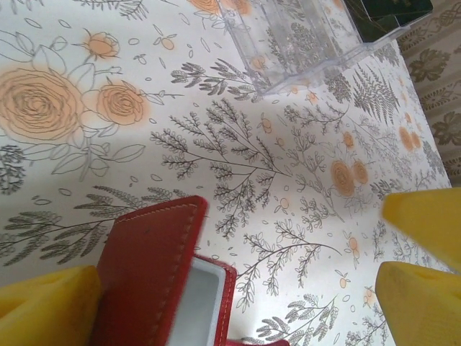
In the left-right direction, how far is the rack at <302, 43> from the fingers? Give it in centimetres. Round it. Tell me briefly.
It comes to 8 cm to the right.

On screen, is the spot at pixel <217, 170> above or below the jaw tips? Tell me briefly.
The spot at pixel <217, 170> appears above the jaw tips in the image.

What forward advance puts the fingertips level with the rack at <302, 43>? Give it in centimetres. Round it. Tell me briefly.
28 cm forward.

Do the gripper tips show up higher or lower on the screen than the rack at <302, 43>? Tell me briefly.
In the photo, the gripper tips appear lower than the rack at <302, 43>.

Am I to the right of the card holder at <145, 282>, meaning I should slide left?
yes

